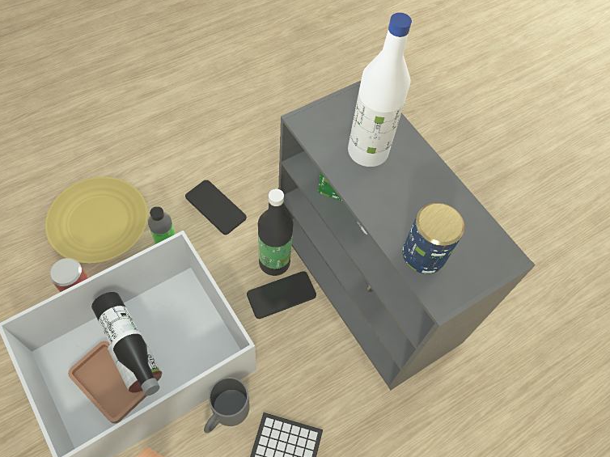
<question>What's the range from the camera to the bottle near 275,236?</question>
<answer>Around 123 cm.</answer>
<question>Give the depth of the can near 433,238 relative to the camera.</question>
<answer>Around 87 cm.</answer>
<question>Which of the phone near 216,207 and the surface at 163,421 is the camera farther from?</question>
<answer>The phone near 216,207.</answer>
<question>Tell me how far into the scene the surface at 23,282 sits, measured from the camera.</question>
<answer>Around 136 cm.</answer>
<question>Answer this for the image: the surface at 302,167 closer to the camera than the surface at 205,208? (Y/N)</question>
<answer>Y.</answer>
